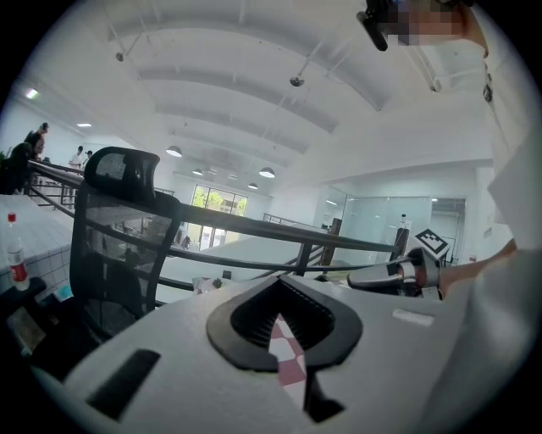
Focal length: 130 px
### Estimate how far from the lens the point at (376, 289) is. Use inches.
6.2 in.

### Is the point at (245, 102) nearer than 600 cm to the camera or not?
Yes.

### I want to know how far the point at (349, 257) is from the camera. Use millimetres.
4004 mm.

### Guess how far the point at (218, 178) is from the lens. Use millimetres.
5743 mm.

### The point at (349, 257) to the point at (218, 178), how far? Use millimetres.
6441 mm.

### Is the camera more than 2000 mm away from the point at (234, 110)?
Yes.

